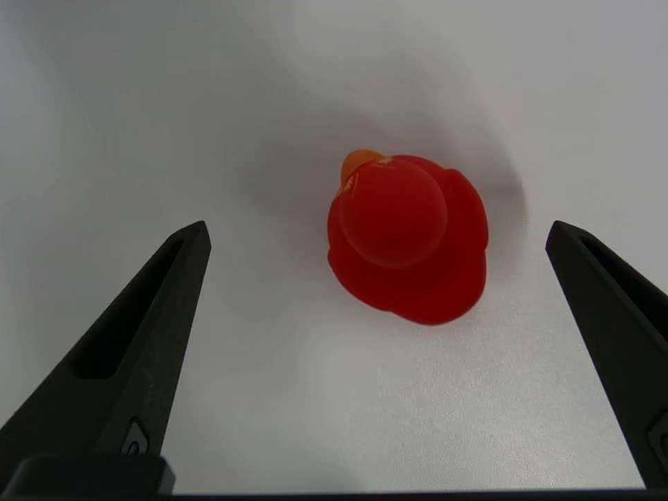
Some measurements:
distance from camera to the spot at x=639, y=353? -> ~8.1 cm
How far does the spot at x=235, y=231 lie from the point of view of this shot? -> ~15.5 cm
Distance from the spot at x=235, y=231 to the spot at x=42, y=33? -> ~9.4 cm
